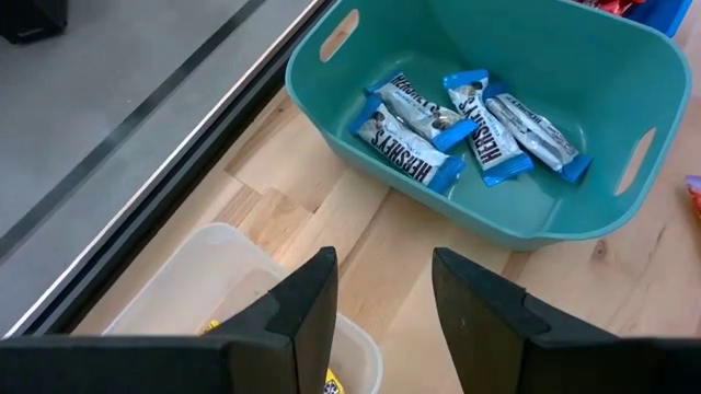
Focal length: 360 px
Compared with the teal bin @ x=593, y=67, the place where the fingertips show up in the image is lower.
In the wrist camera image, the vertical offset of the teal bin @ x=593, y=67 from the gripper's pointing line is 2.3in up.
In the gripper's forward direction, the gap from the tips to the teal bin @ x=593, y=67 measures 5.8in.
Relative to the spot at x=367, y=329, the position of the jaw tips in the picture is higher.
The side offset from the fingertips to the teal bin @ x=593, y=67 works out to 5.7in right.
